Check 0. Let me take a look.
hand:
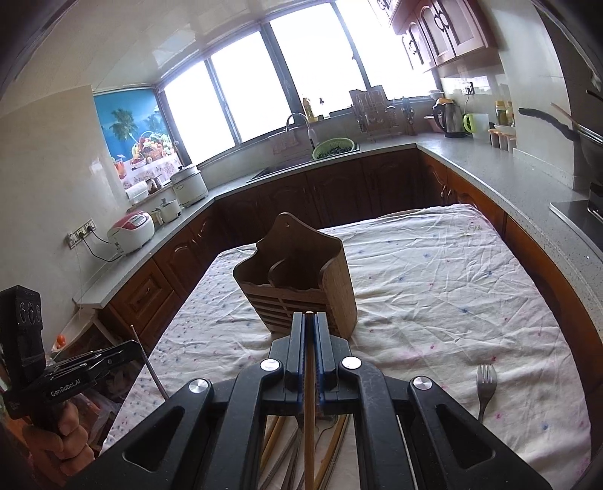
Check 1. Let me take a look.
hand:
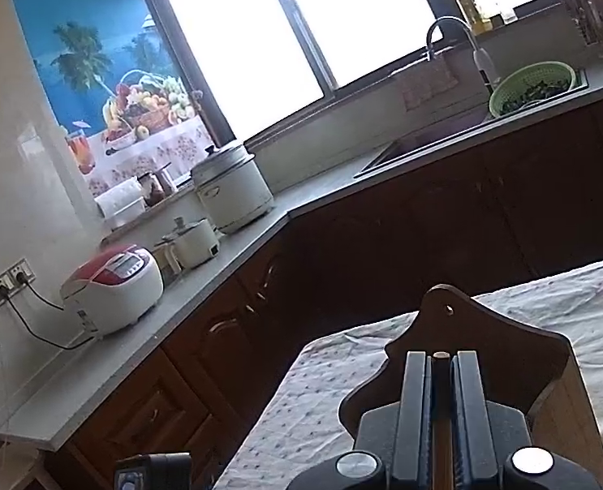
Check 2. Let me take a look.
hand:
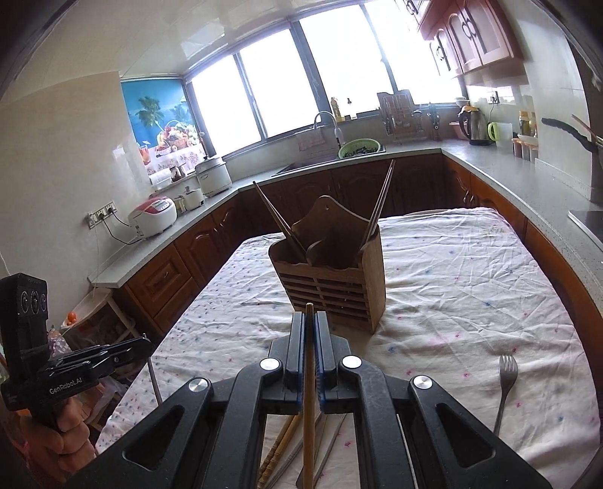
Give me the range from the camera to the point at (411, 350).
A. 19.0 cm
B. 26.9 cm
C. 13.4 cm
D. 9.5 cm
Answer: B. 26.9 cm
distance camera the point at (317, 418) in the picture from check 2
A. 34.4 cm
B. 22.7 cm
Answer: B. 22.7 cm
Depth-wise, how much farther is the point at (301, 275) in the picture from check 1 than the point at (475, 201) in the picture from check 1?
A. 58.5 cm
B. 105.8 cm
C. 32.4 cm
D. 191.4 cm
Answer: C. 32.4 cm
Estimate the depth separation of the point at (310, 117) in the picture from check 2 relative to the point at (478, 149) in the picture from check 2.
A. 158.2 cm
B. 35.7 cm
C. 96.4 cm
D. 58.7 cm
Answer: C. 96.4 cm
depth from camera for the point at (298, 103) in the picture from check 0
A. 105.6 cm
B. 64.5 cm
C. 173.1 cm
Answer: C. 173.1 cm
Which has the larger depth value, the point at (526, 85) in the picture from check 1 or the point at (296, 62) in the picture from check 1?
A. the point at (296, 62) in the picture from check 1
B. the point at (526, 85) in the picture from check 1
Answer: A. the point at (296, 62) in the picture from check 1
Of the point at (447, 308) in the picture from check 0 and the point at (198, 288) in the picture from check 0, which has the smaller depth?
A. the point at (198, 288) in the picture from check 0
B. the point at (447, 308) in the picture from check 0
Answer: B. the point at (447, 308) in the picture from check 0
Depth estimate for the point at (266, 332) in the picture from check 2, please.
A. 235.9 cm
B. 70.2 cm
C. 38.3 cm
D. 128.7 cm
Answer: C. 38.3 cm
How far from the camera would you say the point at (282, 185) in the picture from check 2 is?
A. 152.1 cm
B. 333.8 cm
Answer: A. 152.1 cm
